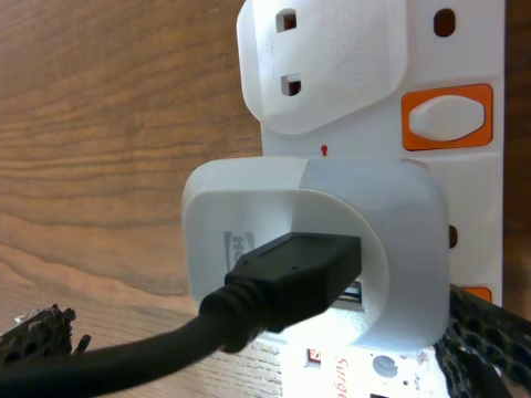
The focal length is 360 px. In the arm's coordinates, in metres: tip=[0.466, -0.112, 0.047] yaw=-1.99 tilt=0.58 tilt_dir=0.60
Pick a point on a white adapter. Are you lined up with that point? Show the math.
White adapter: at (257, 198)
Going straight down, the gripper lands at: (306, 266)
Gap right in the image ≈ 0.007 m (as if seen from straight overhead; perspective puts the point's pixel left of the landing spot)
Gap up in the image ≈ 0.035 m
Image right, in the arm's axes = (cos(yaw), sin(yaw)) = (cos(-1.99), sin(-1.99)) = (-0.407, -0.913)
Image up, in the arm's axes = (-sin(yaw), cos(yaw)) = (0.913, -0.407)
Move = gap right × image right + gap up × image up = 0.007 × (-0.407, -0.913) + 0.035 × (0.913, -0.407) = (0.029, -0.021) m
Goal = tip + move = (0.466, -0.112) + (0.029, -0.021) = (0.495, -0.133) m
Distance to move = √(0.029² + (-0.021)²) = 0.036 m
Lined up (within 0.02 m)? 0.036 ≥ 0.02, so no
